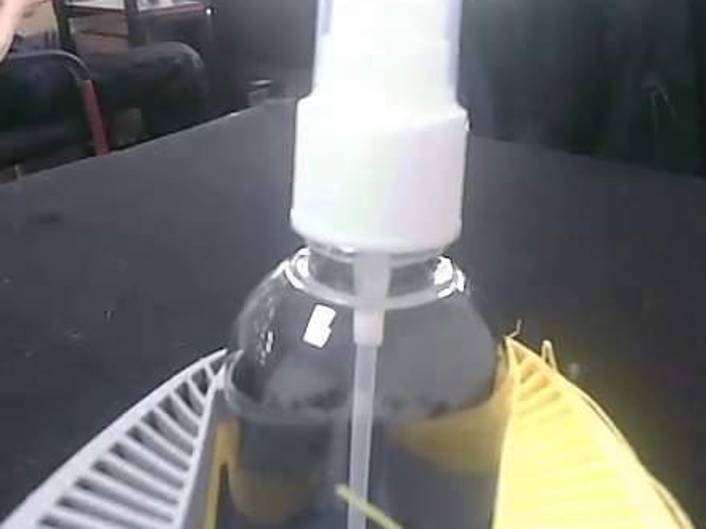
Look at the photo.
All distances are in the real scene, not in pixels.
Euclidean pixel (685,69)–pixel (222,314): 14 in
measured depth of pixel (210,233): 14 in
3D dist pixel (210,233) to pixel (56,132): 79 in
pixel (685,69) depth from viewpoint: 19 in
